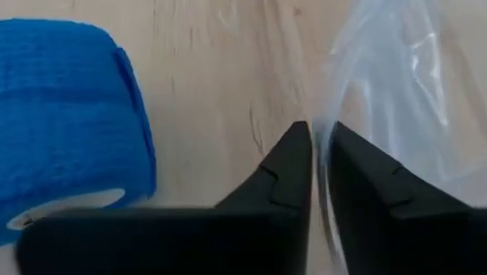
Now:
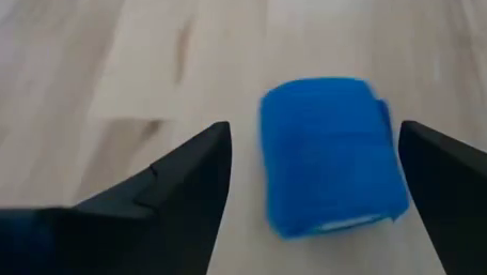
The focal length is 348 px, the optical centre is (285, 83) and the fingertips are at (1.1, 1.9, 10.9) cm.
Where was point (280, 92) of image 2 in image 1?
out of view
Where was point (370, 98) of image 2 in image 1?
[105, 47]
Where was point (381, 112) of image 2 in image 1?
[117, 63]
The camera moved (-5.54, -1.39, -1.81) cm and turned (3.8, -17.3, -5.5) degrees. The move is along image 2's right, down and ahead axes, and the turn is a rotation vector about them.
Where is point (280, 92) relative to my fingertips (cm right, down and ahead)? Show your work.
In image 1: out of view, so can't triangulate
Depth: about 13.9 cm
Right of the camera = (x - centre x) * depth / focal length = (280 - 285) * 13.9 / 348 = -0.2 cm
Down from the camera = (y - centre y) * depth / focal length = (92 - 83) * 13.9 / 348 = 0.4 cm
From the fingertips = (right, down, depth) - fingertips = (-0.2, 0.4, 13.9) - (1.1, 1.9, 10.9) = (-1.3, -1.5, 3.0) cm
Would closing now pinch that exact spot? no
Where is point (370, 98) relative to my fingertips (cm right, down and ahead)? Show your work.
In image 1: (105, 47)
Lens distortion: small
Without the rotation = (105, 47) rotated by (-3.8, 17.3, 5.5) degrees = (226, 62)
Disparity in x = 226 - 370 = -144 px
Pixels from centre = 226 - 285 = -59 px
Depth = (focal length * move right - pixels from centre * move ahead) / disparity = (348 * (-5.54) - (-59) * (-1.81)) / (-144) = (-1927.92 - 106.79) / (-144) = -2034.71 / (-144) = 14.1 cm
Right of the camera = (x - centre x) * depth / focal length = (370 - 285) * 14.1 / 348 = 3.4 cm
Down from the camera = (y - centre y) * depth / focal length = (98 - 83) * 14.1 / 348 = 0.6 cm
From the fingertips = (right, down, depth) - fingertips = (3.4, 0.6, 14.1) - (1.1, 1.9, 10.9) = (2.3, -1.3, 3.2) cm
Would closing now pinch that exact spot? no
